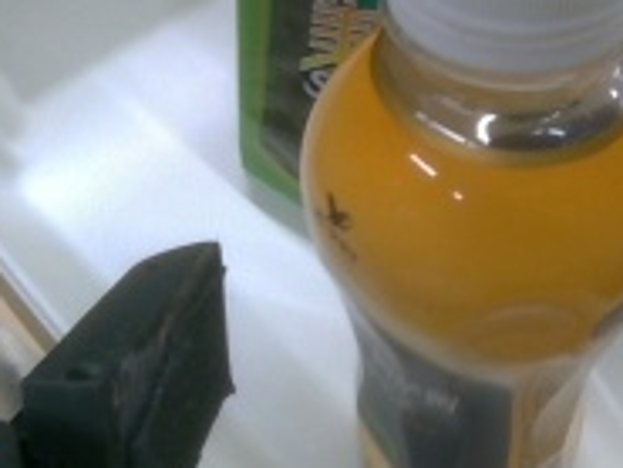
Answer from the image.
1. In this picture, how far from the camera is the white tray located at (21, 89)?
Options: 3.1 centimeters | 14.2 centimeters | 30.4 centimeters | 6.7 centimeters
30.4 centimeters
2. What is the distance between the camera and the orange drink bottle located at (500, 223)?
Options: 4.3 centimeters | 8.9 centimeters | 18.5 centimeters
8.9 centimeters
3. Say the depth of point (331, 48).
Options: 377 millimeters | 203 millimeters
203 millimeters
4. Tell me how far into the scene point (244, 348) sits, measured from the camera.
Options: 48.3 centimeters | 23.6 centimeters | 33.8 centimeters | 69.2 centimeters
23.6 centimeters
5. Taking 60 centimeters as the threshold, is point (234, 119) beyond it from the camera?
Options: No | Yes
No
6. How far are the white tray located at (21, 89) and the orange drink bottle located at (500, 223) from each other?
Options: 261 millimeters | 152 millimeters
261 millimeters
